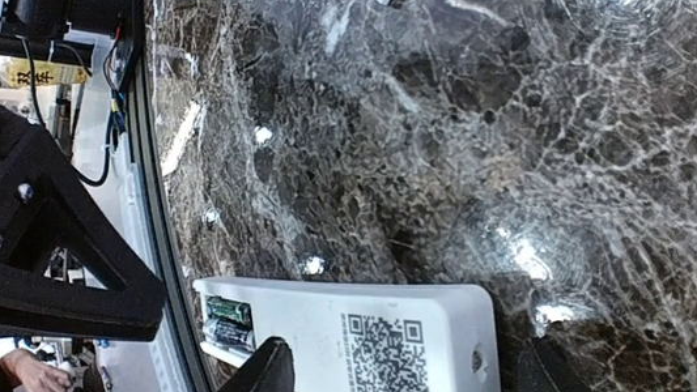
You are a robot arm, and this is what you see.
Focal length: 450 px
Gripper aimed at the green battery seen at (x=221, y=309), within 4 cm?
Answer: no
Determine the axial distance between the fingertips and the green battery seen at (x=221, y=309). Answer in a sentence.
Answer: Ignoring sideways offset, the green battery seen at (x=221, y=309) is ahead of the fingertips along the gripper's pointing direction by 2.1 in.
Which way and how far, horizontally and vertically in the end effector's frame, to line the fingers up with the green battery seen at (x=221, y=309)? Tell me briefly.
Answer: The gripper should go 2.9 in left and 1.8 in down.
